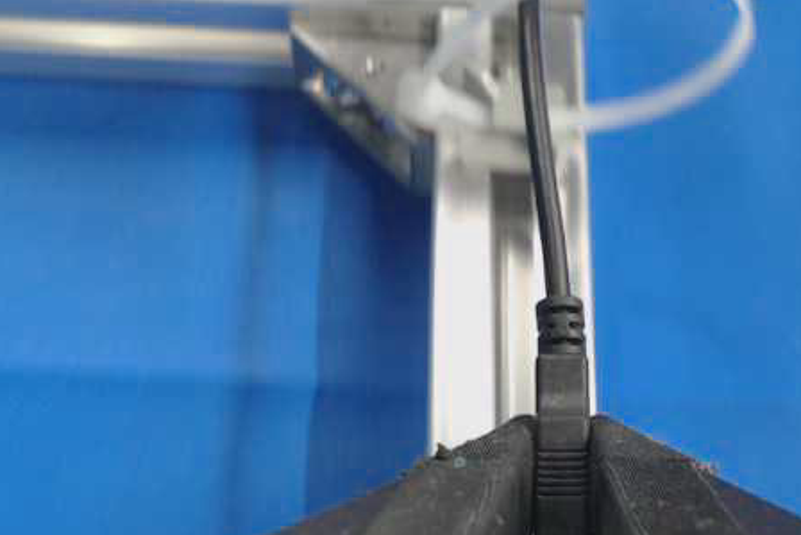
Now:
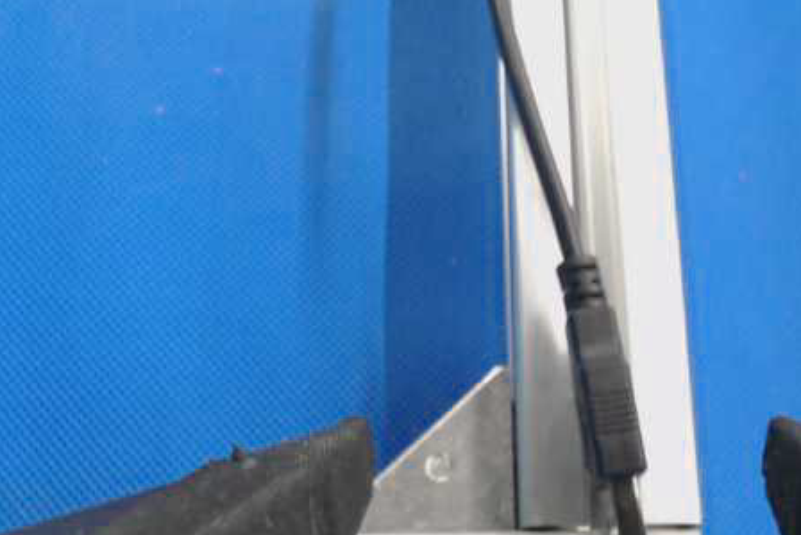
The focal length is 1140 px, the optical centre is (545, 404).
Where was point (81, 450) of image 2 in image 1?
out of view
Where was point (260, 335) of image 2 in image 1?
out of view
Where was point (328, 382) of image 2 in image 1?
out of view
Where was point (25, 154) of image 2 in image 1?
out of view
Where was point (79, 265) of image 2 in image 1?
out of view
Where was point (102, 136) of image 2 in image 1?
out of view
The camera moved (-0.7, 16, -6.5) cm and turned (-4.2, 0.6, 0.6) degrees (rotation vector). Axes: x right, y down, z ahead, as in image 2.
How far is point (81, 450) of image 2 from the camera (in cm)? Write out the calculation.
In image 1: out of view, so can't triangulate
Depth by eye ≈ 20.3 cm
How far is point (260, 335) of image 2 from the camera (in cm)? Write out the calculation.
In image 1: out of view, so can't triangulate
Depth by eye ≈ 21.6 cm
